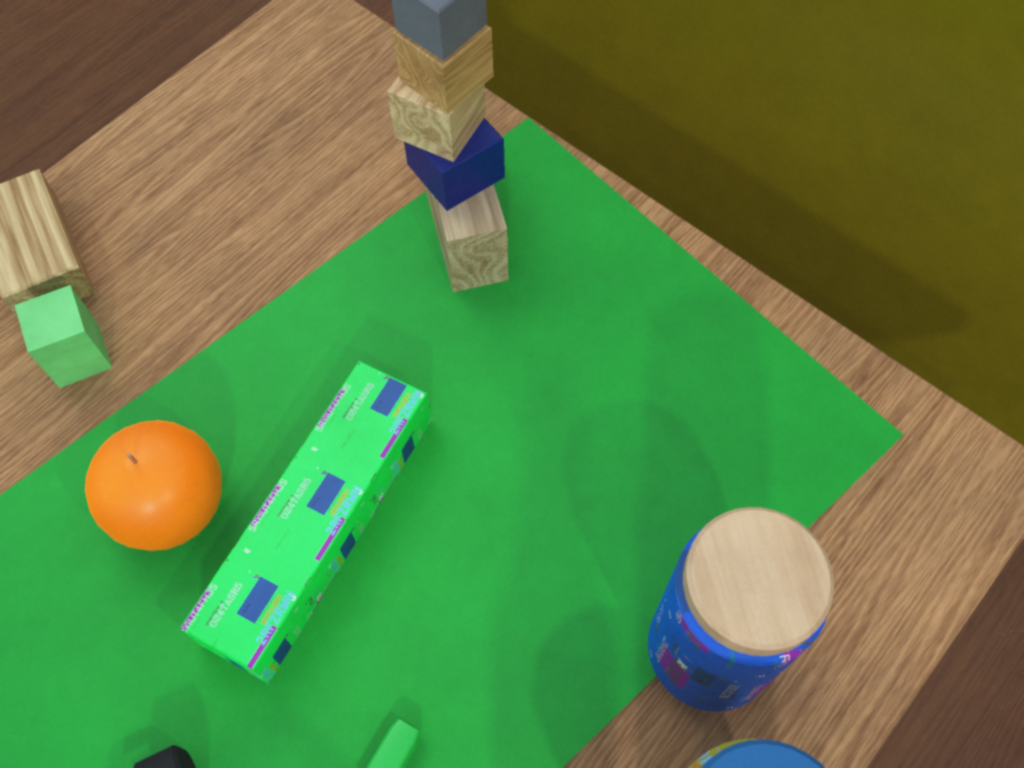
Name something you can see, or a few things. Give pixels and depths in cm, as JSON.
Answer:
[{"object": "jar", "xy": [739, 608], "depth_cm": 43.7}]

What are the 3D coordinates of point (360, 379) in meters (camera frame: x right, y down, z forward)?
(-0.088, -0.003, 0.603)

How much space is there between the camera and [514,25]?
98.0 centimetres

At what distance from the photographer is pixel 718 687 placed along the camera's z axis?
49.5 cm

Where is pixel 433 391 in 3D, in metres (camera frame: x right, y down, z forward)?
(-0.048, 0.005, 0.641)

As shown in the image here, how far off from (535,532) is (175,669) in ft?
0.692

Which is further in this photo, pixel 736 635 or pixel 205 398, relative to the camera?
pixel 205 398

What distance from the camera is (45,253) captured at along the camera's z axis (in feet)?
2.142

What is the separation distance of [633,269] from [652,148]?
1.072ft

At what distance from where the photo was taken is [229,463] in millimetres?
621

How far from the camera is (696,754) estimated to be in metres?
0.545

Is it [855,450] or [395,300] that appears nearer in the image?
[855,450]

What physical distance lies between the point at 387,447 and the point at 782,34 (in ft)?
1.421

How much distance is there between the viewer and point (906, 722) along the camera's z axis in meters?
1.247

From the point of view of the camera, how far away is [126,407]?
0.638 metres

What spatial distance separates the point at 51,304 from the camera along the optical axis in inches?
24.41

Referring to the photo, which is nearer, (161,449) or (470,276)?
(161,449)

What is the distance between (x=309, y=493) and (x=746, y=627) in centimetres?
25.3
